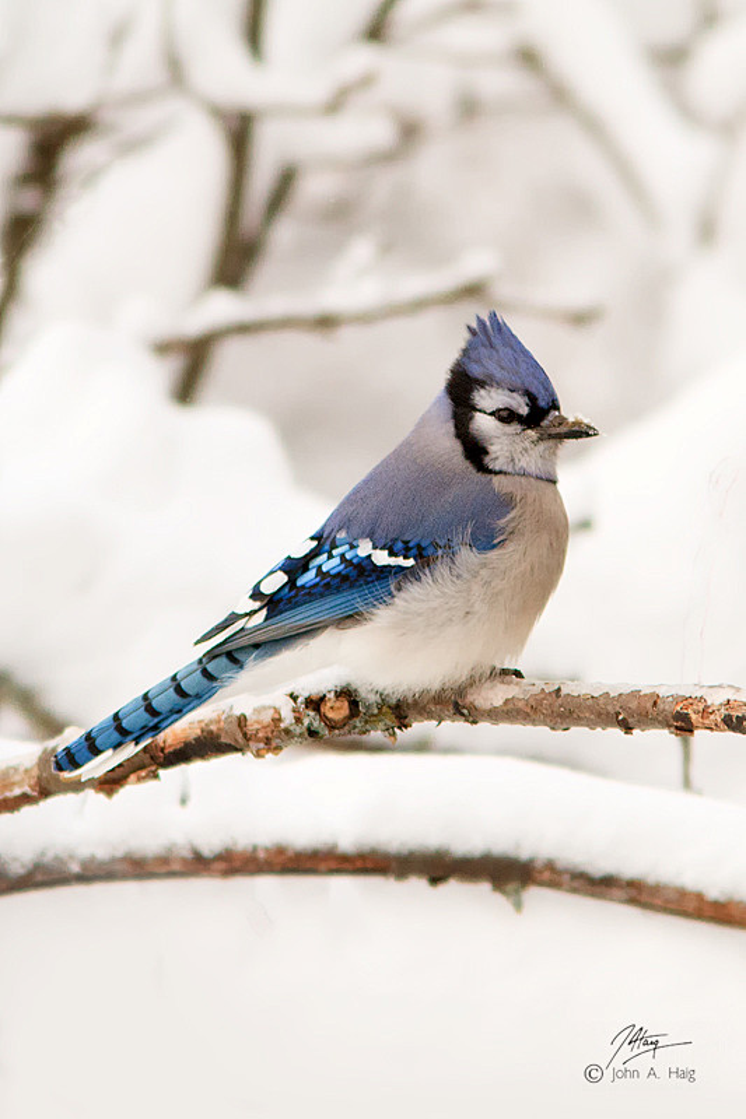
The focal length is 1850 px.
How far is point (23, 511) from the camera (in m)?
0.926
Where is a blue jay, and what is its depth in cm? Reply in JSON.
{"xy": [399, 558], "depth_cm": 70.5}
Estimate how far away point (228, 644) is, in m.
0.656
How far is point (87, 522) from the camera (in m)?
0.920
